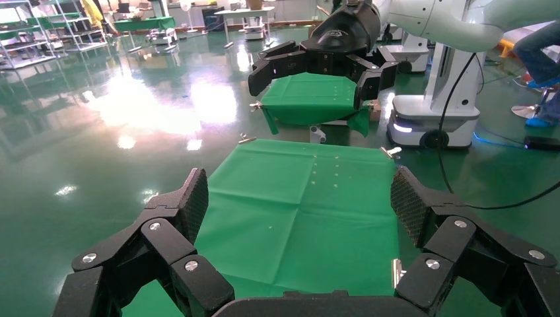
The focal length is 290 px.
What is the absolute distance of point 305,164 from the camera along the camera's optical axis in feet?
2.831

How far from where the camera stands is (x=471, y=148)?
5.876 ft

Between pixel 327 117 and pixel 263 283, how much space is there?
0.942 metres

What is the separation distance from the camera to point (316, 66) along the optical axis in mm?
340

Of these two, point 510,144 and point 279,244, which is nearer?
point 279,244

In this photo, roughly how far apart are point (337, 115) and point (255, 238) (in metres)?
0.856

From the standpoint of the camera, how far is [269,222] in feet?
2.192

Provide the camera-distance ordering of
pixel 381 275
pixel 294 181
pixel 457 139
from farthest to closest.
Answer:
pixel 457 139, pixel 294 181, pixel 381 275

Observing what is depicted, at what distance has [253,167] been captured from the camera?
2.783ft

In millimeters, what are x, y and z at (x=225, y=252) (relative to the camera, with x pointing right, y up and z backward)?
(-116, -190, -602)

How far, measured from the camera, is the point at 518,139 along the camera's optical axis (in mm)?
1879

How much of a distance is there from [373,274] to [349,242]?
0.084m

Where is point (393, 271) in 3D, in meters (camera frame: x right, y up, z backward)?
(0.222, -0.214, -0.560)

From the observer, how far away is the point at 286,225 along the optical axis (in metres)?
0.660

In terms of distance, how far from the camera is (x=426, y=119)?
176.5 centimetres

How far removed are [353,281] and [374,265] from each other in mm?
59

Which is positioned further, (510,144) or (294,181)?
(510,144)
